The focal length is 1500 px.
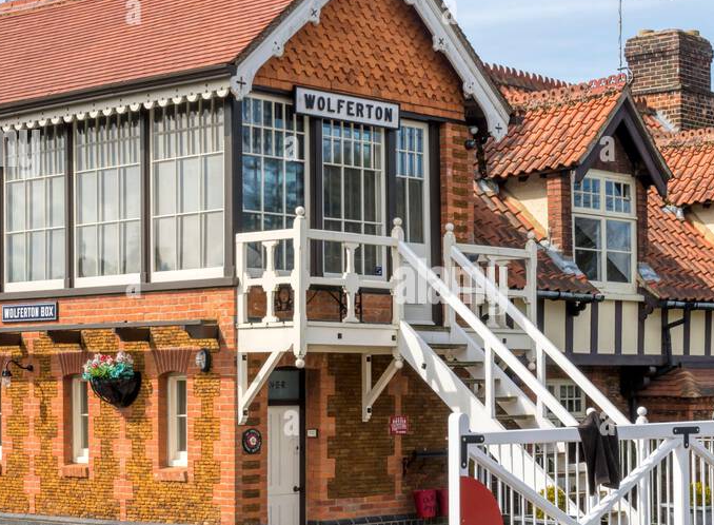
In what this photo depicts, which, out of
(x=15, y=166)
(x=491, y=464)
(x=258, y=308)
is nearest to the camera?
(x=491, y=464)

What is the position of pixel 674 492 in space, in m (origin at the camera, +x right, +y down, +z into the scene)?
(2.60, 1.88, 12.05)

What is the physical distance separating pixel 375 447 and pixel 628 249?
5.86m

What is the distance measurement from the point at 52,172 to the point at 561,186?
22.7 feet

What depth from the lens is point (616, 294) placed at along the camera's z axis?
21219mm

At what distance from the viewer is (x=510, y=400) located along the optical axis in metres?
16.5

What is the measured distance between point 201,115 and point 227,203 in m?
1.20

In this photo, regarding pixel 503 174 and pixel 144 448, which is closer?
pixel 144 448

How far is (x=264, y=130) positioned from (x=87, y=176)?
2.73m

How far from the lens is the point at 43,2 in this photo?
22161 millimetres

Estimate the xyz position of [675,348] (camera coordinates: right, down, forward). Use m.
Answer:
(4.78, 1.28, 22.22)

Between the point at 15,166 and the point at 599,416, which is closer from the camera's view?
the point at 599,416

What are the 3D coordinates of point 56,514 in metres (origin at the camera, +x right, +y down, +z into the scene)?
(-3.78, 3.18, 18.98)

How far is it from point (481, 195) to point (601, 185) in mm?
1758

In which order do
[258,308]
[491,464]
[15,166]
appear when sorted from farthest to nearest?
[15,166] > [258,308] > [491,464]

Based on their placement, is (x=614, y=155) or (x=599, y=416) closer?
(x=599, y=416)

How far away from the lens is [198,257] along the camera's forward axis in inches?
680

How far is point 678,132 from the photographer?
27335 millimetres

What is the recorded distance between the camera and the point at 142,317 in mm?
17775

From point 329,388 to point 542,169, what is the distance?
17.2 ft

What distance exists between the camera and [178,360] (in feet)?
56.7

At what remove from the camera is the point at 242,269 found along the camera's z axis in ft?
54.4

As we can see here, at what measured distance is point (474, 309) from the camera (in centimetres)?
1828
